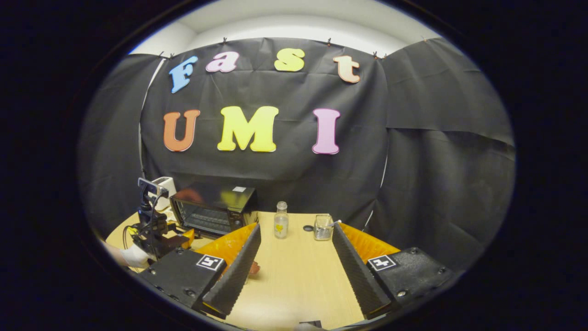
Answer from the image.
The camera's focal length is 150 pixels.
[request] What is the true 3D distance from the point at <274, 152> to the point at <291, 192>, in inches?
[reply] About 11.7 in
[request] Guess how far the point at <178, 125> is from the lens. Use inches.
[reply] About 28.7 in
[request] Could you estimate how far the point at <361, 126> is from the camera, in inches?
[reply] About 32.9 in
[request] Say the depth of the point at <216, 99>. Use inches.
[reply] About 28.6 in
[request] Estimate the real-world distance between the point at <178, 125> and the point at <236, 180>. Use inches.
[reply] About 24.7 in
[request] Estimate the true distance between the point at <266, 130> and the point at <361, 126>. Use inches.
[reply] About 23.4 in
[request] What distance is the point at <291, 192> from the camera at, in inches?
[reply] About 35.4 in
